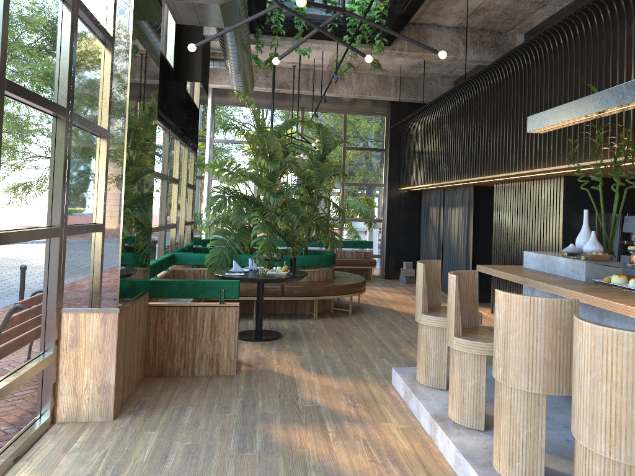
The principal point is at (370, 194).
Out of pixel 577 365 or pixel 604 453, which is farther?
pixel 577 365

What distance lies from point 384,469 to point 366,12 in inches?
144

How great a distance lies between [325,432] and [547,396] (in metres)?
1.73

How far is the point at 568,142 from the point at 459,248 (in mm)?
4562

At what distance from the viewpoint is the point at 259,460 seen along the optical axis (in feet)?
10.8

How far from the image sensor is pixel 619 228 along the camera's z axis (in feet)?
14.4

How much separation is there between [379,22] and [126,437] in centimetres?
580

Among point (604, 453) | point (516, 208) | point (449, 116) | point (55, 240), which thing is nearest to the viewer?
point (604, 453)

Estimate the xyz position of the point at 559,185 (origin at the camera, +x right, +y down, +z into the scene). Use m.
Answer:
(2.30, -0.11, 6.67)

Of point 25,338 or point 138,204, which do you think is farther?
point 138,204

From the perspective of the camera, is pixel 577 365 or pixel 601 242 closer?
pixel 577 365

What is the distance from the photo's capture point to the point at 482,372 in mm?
3520

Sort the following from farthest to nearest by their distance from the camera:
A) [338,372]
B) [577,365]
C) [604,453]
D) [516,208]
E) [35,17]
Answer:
[516,208], [338,372], [35,17], [577,365], [604,453]

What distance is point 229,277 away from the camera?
237 inches

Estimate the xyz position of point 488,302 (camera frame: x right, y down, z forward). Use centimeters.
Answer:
(206, 189, 957)

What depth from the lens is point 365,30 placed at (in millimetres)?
7981

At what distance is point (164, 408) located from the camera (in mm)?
4093

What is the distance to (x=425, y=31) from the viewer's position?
8517 mm

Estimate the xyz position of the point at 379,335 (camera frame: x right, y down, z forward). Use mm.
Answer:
(123, 1737, 6748)

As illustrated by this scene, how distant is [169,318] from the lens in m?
4.88

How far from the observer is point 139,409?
405 cm

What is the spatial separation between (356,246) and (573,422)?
33.4 ft

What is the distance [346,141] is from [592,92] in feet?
14.4
